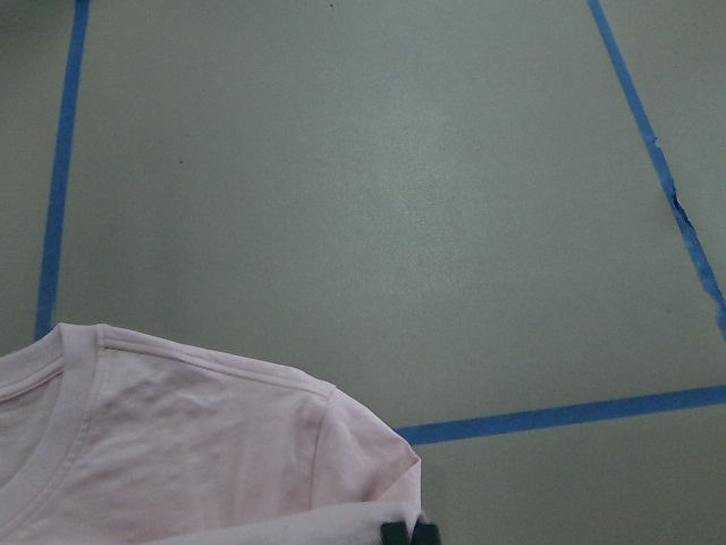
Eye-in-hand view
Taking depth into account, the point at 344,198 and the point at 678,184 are nine inches apart.
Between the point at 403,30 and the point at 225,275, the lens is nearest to the point at 225,275.
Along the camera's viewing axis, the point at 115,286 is twelve inches out.
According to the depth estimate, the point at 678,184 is fourteen inches from the camera.
